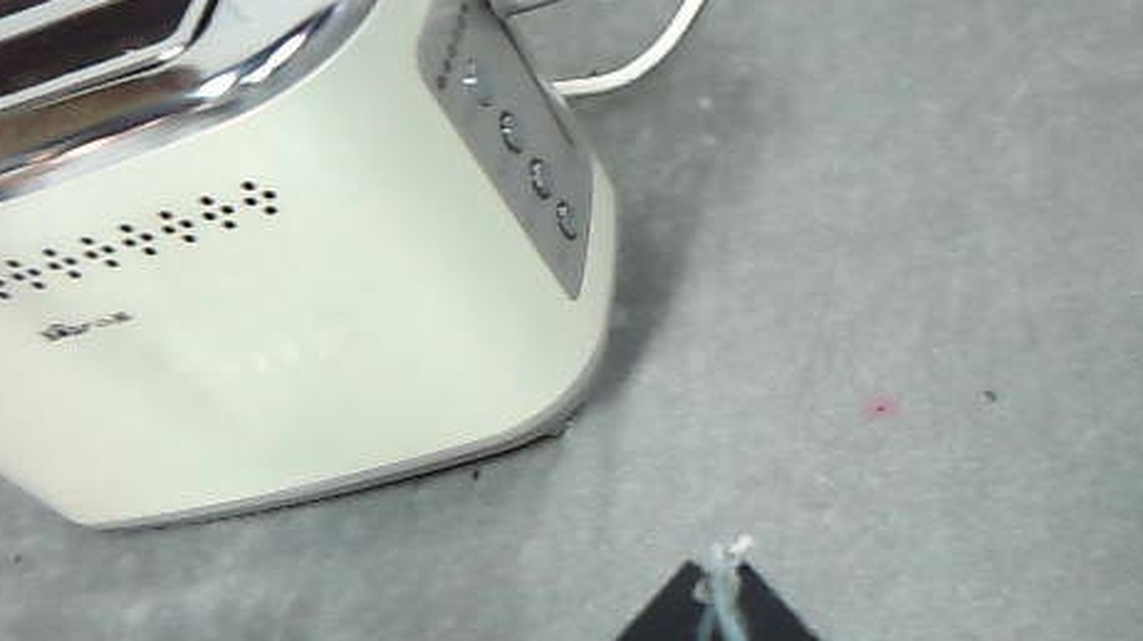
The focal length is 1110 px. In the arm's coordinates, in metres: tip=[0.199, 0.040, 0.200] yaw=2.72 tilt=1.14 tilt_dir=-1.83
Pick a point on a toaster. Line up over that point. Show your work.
Toaster: pixel (273, 221)
Spot straight below the gripper: below the picture
Offset right in the picture ≈ -0.151 m
Offset up in the picture ≈ 0.170 m
Picture right, in the arm's axes = (cos(yaw), sin(yaw)) = (cos(2.72), sin(2.72)) = (-0.912, 0.409)
Picture up, in the arm's axes = (-sin(yaw), cos(yaw)) = (-0.409, -0.912)
Move = offset right * picture right + offset up * picture up = -0.151 * (-0.912, 0.409) + 0.170 * (-0.409, -0.912) = (0.068, -0.217) m
Target = tip + move = (0.199, 0.040) + (0.068, -0.217) = (0.267, -0.177) m
Distance to move = sqrt(0.068^2 + (-0.217)^2) = 0.227 m
Lined up before the move (within 0.02 m)? 0.227 >= 0.02, so no
